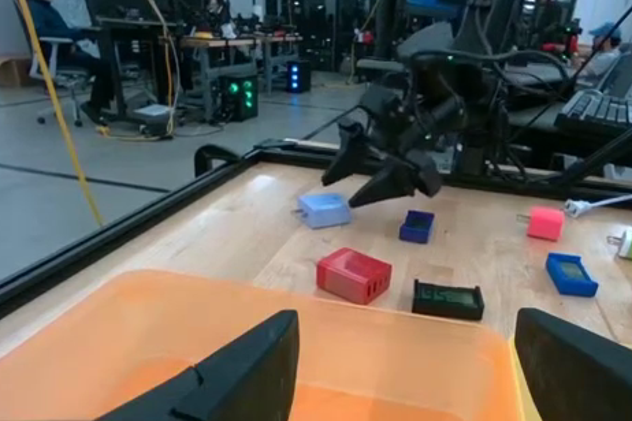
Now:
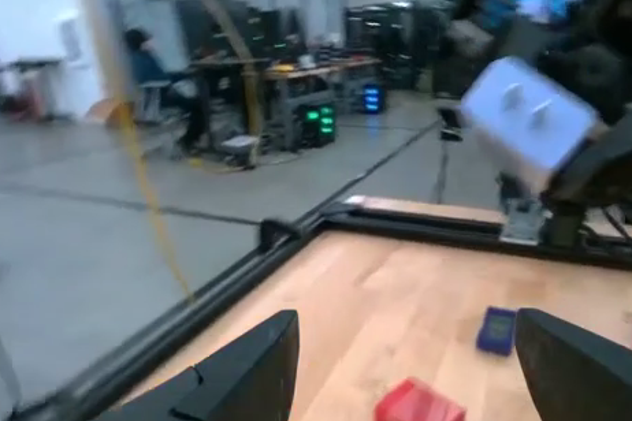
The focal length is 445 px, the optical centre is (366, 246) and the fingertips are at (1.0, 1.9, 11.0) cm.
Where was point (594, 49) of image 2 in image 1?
out of view
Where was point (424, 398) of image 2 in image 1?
[357, 257]
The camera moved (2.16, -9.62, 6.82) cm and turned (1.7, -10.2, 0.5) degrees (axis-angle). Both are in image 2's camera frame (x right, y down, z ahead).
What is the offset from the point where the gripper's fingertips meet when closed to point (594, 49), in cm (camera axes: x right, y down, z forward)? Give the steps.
In image 1: out of view, so can't triangulate
Depth ~ 24.8 cm
Right of the camera ~ 12.9 cm
Down from the camera ~ -11.1 cm
From the fingertips = (right, down, depth) - fingertips = (12.9, -11.1, 24.8) - (1.0, 1.9, 11.0) = (11.9, -13.0, 13.8) cm
Would closing now pinch that exact spot? no
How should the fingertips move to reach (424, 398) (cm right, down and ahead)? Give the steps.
In image 1: (357, 257)
Lens distortion: small
With the camera's turn undone = (357, 257) rotated by (-1.7, 10.2, -0.5) degrees = (437, 270)
Parallax in y = 270 - 398 = -128 px
Pixels from centre = 270 - 246 = 24 px
Depth = (focal length * move down - pixels from centre * move ahead) / parallax = (445 * (-9.62) - 24 * 6.82) / (-128) = (-4280.9 - 163.68) / (-128) = -4444.58 / (-128) = 34.7 cm
Right of the camera = (x - centre x) * depth / focal length = (424 - 366) * 34.7 / 445 = 4.5 cm
Down from the camera = (y - centre y) * depth / focal length = (398 - 246) * 34.7 / 445 = 11.9 cm
From the fingertips = (right, down, depth) - fingertips = (4.5, 11.9, 34.7) - (1.0, 1.9, 11.0) = (3.5, 10.0, 23.7) cm
Would closing now pinch that exact spot? no
